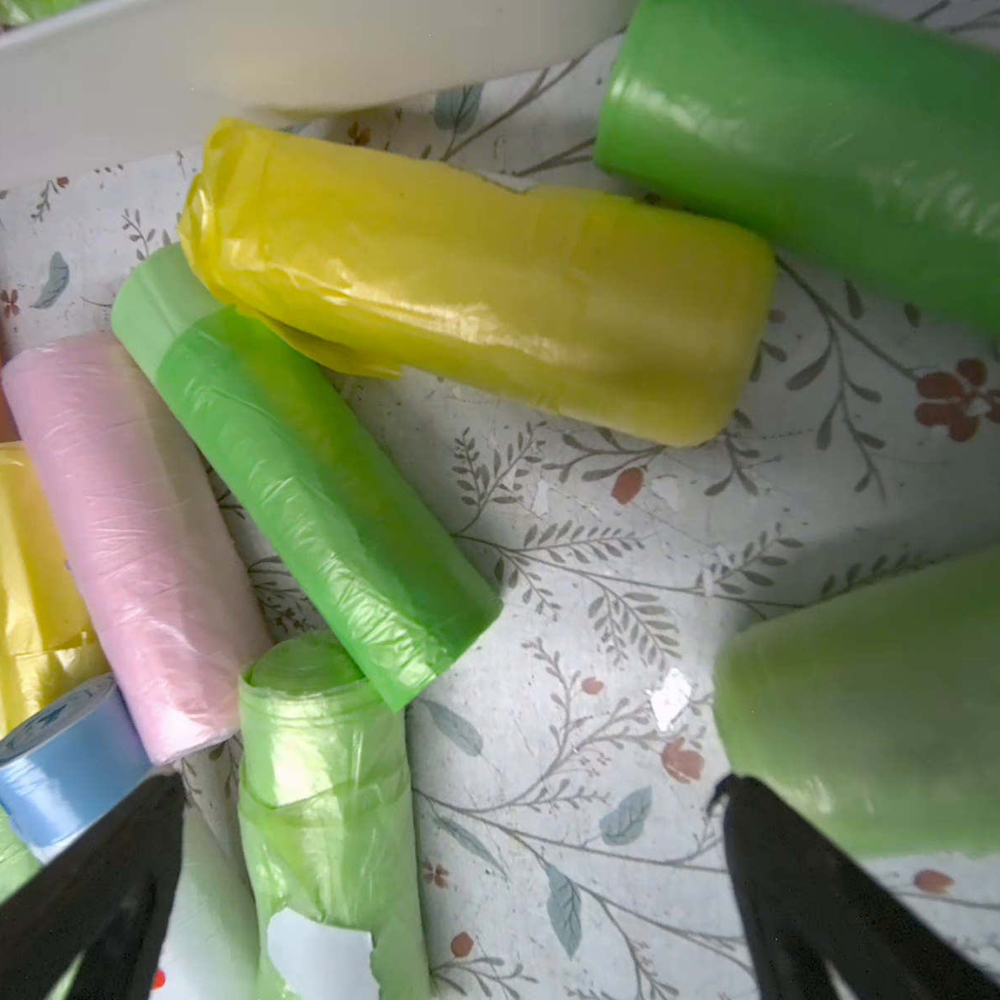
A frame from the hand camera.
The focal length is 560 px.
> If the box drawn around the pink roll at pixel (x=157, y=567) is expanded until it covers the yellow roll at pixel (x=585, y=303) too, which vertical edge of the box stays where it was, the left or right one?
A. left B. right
A
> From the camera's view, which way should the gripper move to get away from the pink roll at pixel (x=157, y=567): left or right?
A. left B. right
B
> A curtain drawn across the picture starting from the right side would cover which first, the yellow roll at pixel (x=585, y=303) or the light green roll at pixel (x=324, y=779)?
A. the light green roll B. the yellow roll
B
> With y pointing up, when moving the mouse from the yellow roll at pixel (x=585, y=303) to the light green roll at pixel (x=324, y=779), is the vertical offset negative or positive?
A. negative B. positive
A
